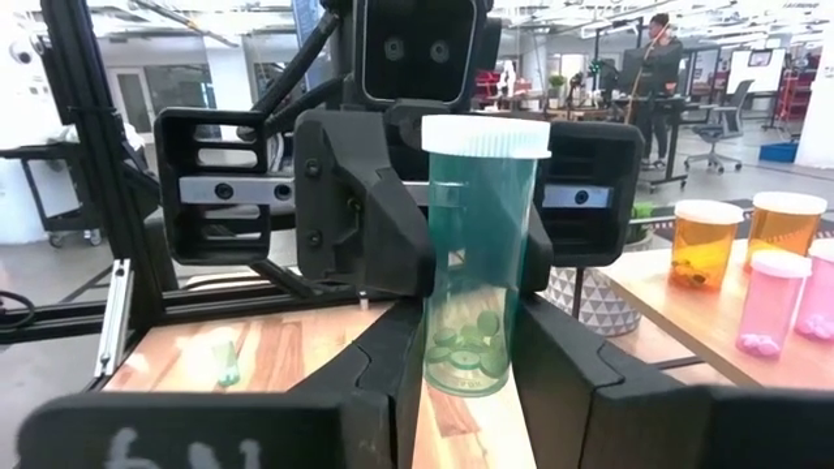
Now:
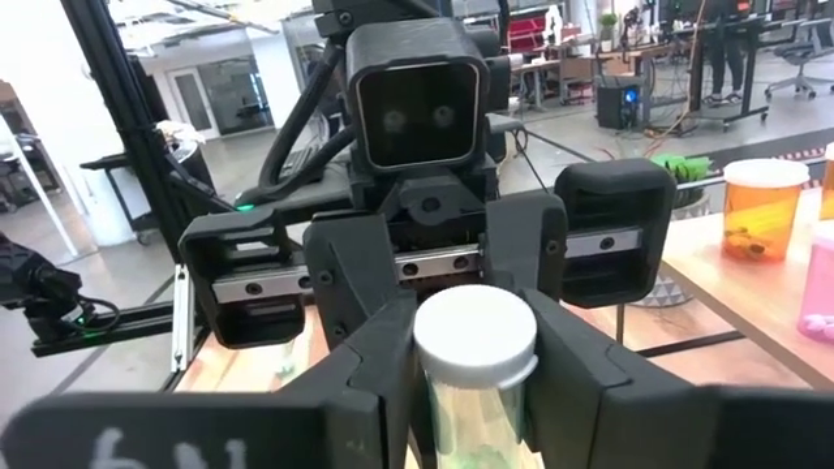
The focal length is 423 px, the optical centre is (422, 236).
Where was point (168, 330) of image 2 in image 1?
[92, 331]
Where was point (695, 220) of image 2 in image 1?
[642, 253]
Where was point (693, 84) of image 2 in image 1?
hidden
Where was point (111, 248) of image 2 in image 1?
[12, 247]
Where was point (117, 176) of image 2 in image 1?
[35, 169]
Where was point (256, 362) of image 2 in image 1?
[195, 370]
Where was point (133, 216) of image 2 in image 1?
[48, 215]
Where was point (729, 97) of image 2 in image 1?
[655, 163]
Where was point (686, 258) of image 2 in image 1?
[637, 283]
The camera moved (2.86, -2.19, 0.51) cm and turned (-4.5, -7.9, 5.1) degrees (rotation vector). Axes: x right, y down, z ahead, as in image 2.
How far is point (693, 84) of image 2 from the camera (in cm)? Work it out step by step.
Match in image 1: hidden, so can't triangulate
Depth: about 396.2 cm
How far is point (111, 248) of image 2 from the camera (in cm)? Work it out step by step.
Match in image 1: (12, 247)
Lens distortion: small
Without the rotation = (12, 247) rotated by (4.5, 7.9, -5.1) degrees = (114, 244)
Parallax in y = 244 - 248 = -4 px, too small to triangulate
Depth: about 373.8 cm
